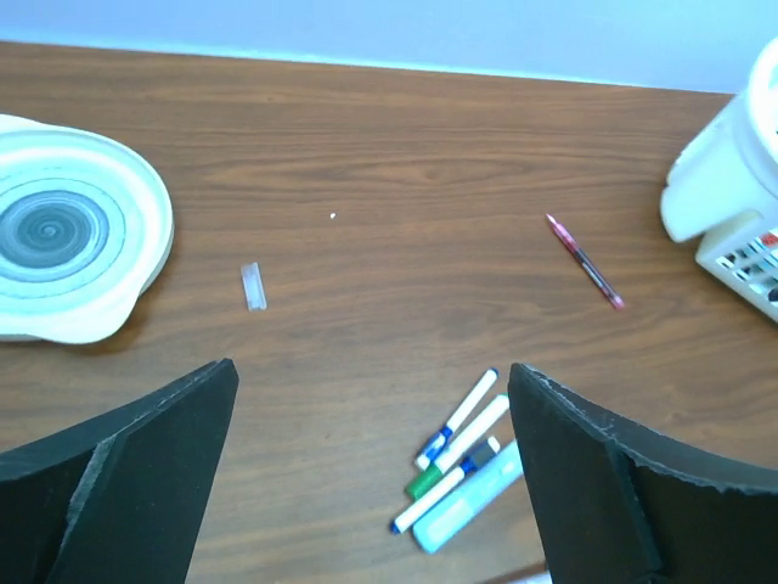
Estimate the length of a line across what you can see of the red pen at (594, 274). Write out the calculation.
Physical span ≈ 12.7 cm
Edge pixels: (547, 215), (621, 308)
Span in pixels = √((621 − 547)² + (308 − 215)²) = 119 px
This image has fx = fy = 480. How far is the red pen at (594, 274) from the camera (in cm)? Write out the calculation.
Distance from the camera = focal length × physical span ÷ span in pixels = 480 × 12.7 ÷ 119 = 51.2 cm
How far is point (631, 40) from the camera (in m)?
0.607
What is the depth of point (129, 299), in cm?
35.2
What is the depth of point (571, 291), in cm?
49.1
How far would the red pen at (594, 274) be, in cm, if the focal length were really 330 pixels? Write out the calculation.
Distance from the camera = focal length × physical span ÷ span in pixels = 330 × 12.7 ÷ 119 = 35.2 cm
